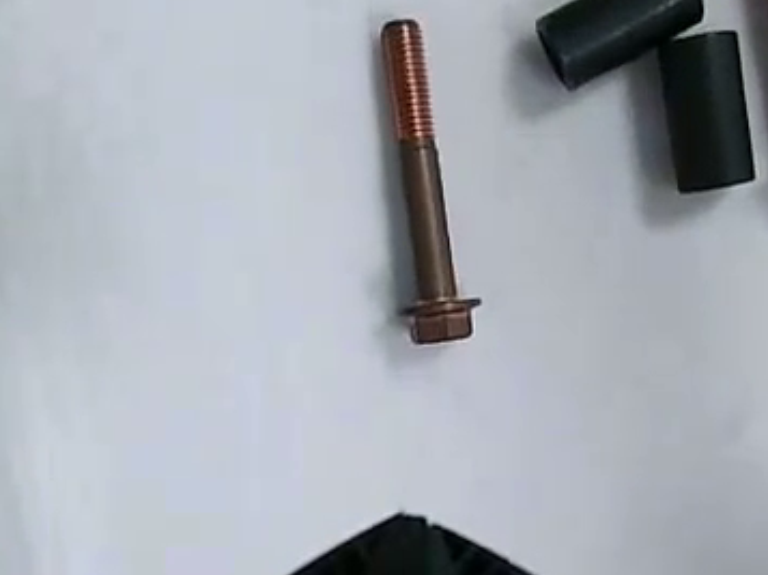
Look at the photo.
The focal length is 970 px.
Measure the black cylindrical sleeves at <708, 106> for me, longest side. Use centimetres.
3.4 cm
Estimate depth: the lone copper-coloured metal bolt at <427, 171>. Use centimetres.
22.9 cm
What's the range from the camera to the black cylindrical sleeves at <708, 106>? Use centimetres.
22.0 cm
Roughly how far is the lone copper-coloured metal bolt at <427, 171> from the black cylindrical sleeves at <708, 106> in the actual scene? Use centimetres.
6.6 cm
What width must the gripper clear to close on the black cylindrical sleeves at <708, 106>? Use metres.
0.017 m
